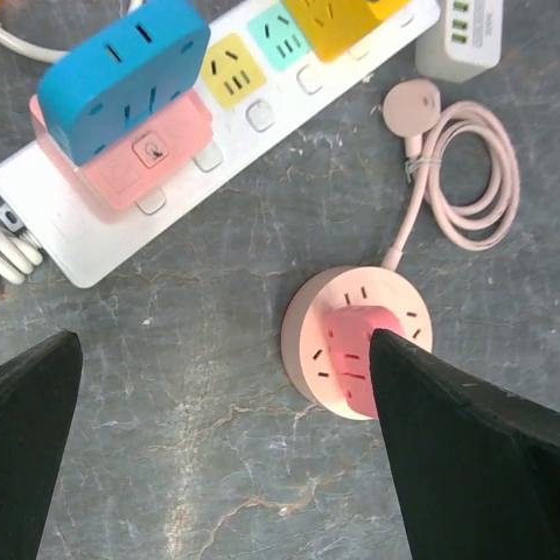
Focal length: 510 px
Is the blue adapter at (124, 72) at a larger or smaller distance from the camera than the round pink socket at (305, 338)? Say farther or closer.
closer
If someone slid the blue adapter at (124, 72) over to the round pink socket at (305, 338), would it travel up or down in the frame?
down
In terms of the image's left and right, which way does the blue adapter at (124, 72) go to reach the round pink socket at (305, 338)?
right
